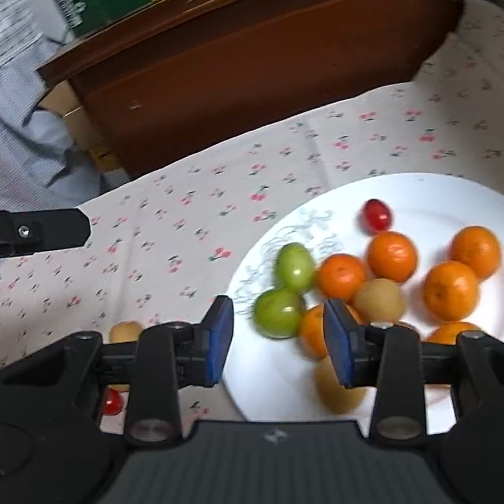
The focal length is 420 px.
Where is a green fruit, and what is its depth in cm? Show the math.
Position in the image: (294, 267)
Edges: (274, 265), (315, 270)
Apparent size = √((315 − 274)² + (270 − 265)²) = 41 px
True size ≈ 2.6 cm
Depth = focal length × true size / apparent size = 420 × 2.6 / 41 = 26.6 cm
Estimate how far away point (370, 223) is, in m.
0.27
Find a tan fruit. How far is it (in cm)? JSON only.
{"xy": [337, 399], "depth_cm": 18.6}
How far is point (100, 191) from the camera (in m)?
0.72
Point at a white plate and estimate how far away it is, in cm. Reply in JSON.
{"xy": [266, 374], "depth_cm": 22.3}
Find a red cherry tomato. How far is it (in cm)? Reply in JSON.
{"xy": [375, 213], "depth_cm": 27.0}
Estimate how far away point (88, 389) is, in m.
0.07
